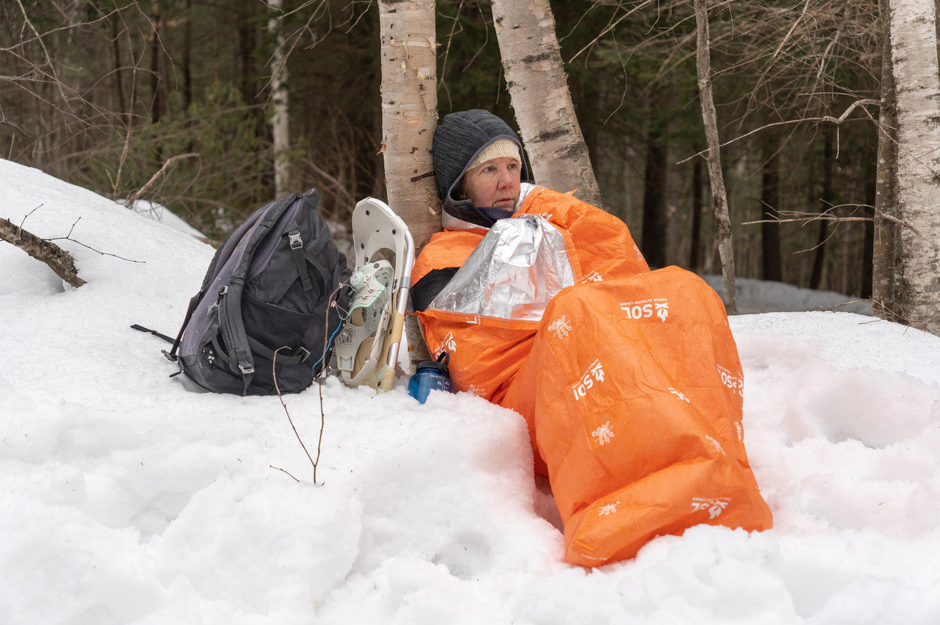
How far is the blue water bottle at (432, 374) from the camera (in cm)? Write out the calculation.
Edge pixels: (445, 351), (420, 403)
Real size: about 20.8 cm
Size in the image = sqrt((445 - 420)^2 + (403 - 351)^2) = 58 px
Focal length: about 710 px
Distance = focal length * real size / size in the image = 710 * 20.8 / 58 = 254.6 cm
